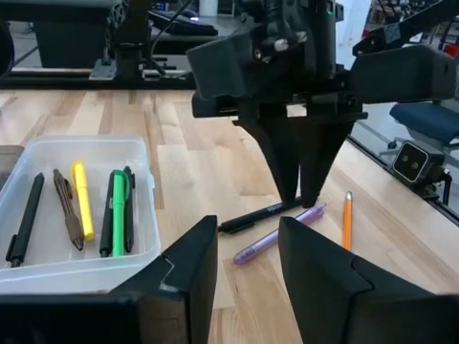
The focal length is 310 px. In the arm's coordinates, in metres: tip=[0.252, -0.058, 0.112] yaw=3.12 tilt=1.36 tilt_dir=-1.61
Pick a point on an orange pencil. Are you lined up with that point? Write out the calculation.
Orange pencil: pixel (348, 195)
Spot straight below the gripper: below the picture
Gap right in the picture ≈ 0.157 m
Gap up in the picture ≈ 0.224 m
Picture right, in the arm's axes = (cos(yaw), sin(yaw)) = (cos(3.12), sin(3.12)) = (-1.000, 0.022)
Picture up, in the arm's axes = (-sin(yaw), cos(yaw)) = (-0.022, -1.000)
Move = gap right × picture right + gap up × picture up = 0.157 × (-1.000, 0.022) + 0.224 × (-0.022, -1.000) = (-0.162, -0.221) m
New position = tip + move = (0.252, -0.058) + (-0.162, -0.221) = (0.090, -0.279) m
Distance to move = √((-0.162)² + (-0.221)²) = 0.274 m
Lined up (within 0.02 m)? 0.274 ≥ 0.02, so no
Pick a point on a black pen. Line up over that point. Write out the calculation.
Black pen: pixel (17, 249)
Spot straight below the gripper: below the picture
Gap right in the picture ≈ -0.171 m
Gap up in the picture ≈ 0.100 m
Picture right, in the arm's axes = (cos(yaw), sin(yaw)) = (cos(3.12), sin(3.12)) = (-1.000, 0.022)
Picture up, in the arm's axes = (-sin(yaw), cos(yaw)) = (-0.022, -1.000)
Move = gap right × picture right + gap up × picture up = -0.171 × (-1.000, 0.022) + 0.100 × (-0.022, -1.000) = (0.169, -0.104) m
New position = tip + move = (0.252, -0.058) + (0.169, -0.104) = (0.421, -0.162) m
Distance to move = √(0.169² + (-0.104)²) = 0.198 m
Lined up before the move (within 0.02 m)? 0.198 ≥ 0.02, so no
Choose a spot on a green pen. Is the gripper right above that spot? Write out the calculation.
Green pen: pixel (120, 194)
Spot straight below the gripper: below the picture
Gap right in the picture ≈ -0.105 m
Gap up in the picture ≈ 0.178 m
Picture right, in the arm's axes = (cos(yaw), sin(yaw)) = (cos(3.12), sin(3.12)) = (-1.000, 0.022)
Picture up, in the arm's axes = (-sin(yaw), cos(yaw)) = (-0.022, -1.000)
Move = gap right × picture right + gap up × picture up = -0.105 × (-1.000, 0.022) + 0.178 × (-0.022, -1.000) = (0.101, -0.180) m
New position = tip + move = (0.252, -0.058) + (0.101, -0.180) = (0.353, -0.238) m
Distance to move = √(0.101² + (-0.180)²) = 0.206 m
Lined up (within 0.02 m)? 0.206 ≥ 0.02, so no
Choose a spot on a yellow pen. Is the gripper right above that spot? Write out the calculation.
Yellow pen: pixel (78, 173)
Spot straight below the gripper: below the picture
Gap right in the picture ≈ -0.163 m
Gap up in the picture ≈ 0.214 m
Picture right, in the arm's axes = (cos(yaw), sin(yaw)) = (cos(3.12), sin(3.12)) = (-1.000, 0.022)
Picture up, in the arm's axes = (-sin(yaw), cos(yaw)) = (-0.022, -1.000)
Move = gap right × picture right + gap up × picture up = -0.163 × (-1.000, 0.022) + 0.214 × (-0.022, -1.000) = (0.158, -0.218) m
New position = tip + move = (0.252, -0.058) + (0.158, -0.218) = (0.410, -0.276) m
Distance to move = √(0.158² + (-0.218)²) = 0.269 m
Lined up (within 0.02 m)? 0.269 ≥ 0.02, so no
